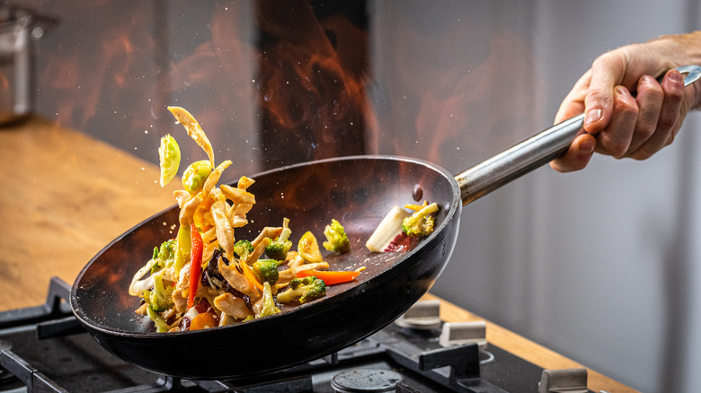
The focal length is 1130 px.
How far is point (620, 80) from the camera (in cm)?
109.1
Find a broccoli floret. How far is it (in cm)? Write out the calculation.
Pixel: (303, 290)
Edge pixels: (278, 297), (325, 284)
Apparent size = √((325 − 278)² + (297 − 284)²) = 49 px
True size ≈ 3.7 cm
Depth = focal length × true size ÷ apparent size = 1130 × 3.7 ÷ 49 = 85.3 cm
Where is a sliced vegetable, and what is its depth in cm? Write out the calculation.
Pixel: (194, 263)
Edge pixels: (190, 307), (193, 222)
Apparent size = √((193 − 190)² + (307 − 222)²) = 85 px
True size ≈ 6.3 cm
Depth = focal length × true size ÷ apparent size = 1130 × 6.3 ÷ 85 = 83.8 cm
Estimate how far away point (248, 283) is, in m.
0.837
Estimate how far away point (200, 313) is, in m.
0.834
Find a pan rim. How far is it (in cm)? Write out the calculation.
Pixel: (299, 308)
Edge pixels: (81, 321), (458, 189)
Apparent size = √((458 − 81)² + (321 − 189)²) = 399 px
True size ≈ 27.7 cm
Depth = focal length × true size ÷ apparent size = 1130 × 27.7 ÷ 399 = 78.4 cm
